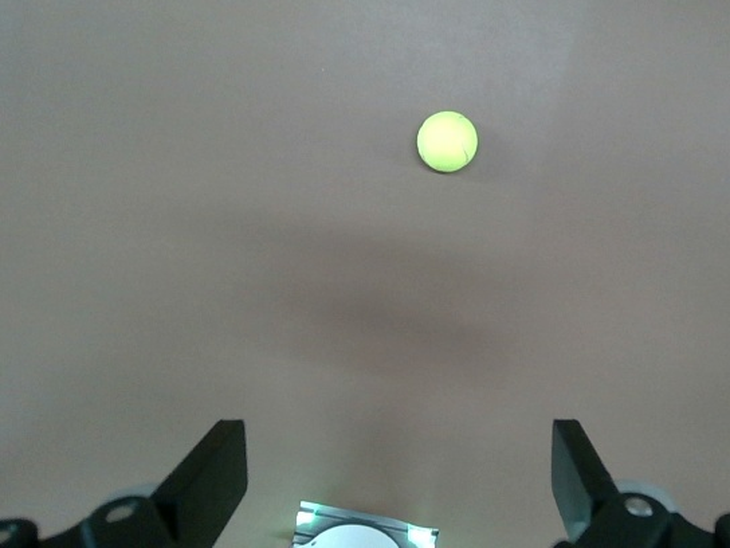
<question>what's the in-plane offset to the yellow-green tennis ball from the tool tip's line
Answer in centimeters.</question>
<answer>2.3cm right; 13.0cm up</answer>
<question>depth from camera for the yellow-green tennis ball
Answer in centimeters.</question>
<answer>55.6cm</answer>
